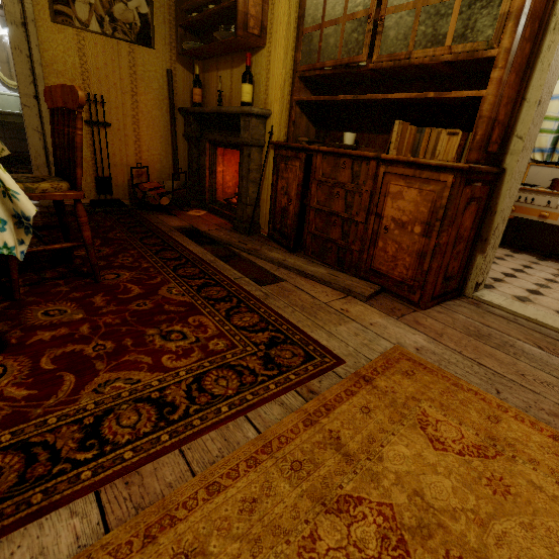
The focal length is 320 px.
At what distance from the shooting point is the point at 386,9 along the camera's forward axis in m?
2.13

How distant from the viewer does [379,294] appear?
2.34m

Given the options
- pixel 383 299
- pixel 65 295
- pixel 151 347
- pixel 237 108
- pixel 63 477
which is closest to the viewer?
pixel 63 477

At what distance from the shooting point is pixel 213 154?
4.16 meters

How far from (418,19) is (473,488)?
2524 millimetres

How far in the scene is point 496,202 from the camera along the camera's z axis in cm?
218

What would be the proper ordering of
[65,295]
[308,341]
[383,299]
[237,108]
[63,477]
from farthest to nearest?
[237,108] > [383,299] > [65,295] > [308,341] > [63,477]

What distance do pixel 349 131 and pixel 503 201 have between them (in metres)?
1.48

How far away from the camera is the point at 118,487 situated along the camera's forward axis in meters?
0.95

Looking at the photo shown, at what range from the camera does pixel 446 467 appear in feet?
3.48

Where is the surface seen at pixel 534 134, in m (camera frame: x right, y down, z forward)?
(1.70, -0.97, 2.06)

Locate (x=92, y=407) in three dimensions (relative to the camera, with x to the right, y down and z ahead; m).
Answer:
(-0.66, 0.45, 1.19)

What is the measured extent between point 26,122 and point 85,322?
2.98 meters

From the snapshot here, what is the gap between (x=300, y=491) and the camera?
959mm

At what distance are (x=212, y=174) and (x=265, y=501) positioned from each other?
3985mm

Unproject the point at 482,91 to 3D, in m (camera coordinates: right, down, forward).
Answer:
(1.17, -1.08, 1.78)

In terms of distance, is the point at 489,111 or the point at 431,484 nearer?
the point at 431,484

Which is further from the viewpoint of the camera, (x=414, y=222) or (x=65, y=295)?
(x=414, y=222)

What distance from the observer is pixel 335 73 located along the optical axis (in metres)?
2.60

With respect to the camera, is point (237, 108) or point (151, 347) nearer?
point (151, 347)

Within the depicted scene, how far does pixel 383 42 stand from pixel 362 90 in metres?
0.62

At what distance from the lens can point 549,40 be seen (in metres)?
1.81

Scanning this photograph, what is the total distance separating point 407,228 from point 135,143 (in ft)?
11.6
